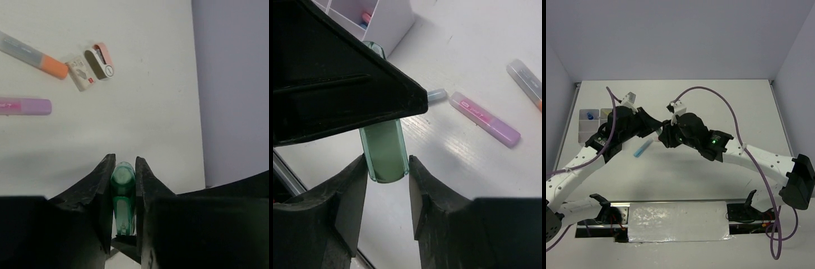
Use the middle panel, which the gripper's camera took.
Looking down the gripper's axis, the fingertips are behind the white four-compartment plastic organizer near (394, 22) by 30 cm.
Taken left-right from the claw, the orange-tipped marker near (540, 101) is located 21 cm to the right.
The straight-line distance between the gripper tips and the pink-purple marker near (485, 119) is 23 cm.
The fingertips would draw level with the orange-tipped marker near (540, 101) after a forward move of 15 cm.
